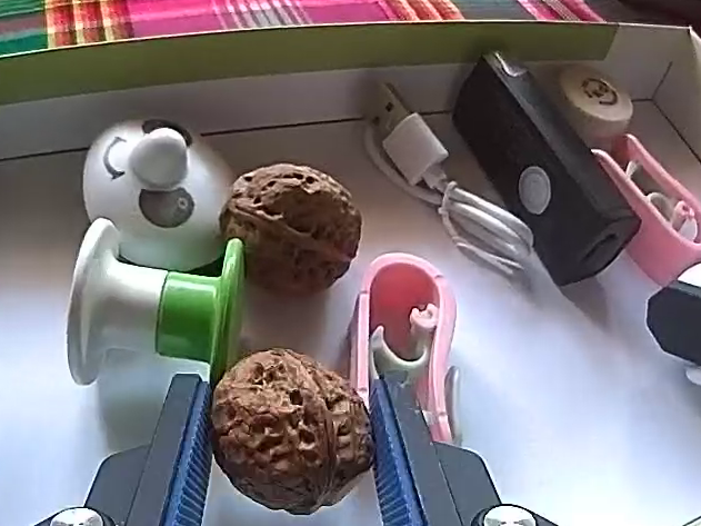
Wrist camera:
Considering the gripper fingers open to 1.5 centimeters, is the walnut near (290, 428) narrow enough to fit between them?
Nope
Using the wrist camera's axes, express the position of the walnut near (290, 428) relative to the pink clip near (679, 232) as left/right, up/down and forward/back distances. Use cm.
Left by 11.6 centimeters / down by 2.8 centimeters / back by 7.4 centimeters
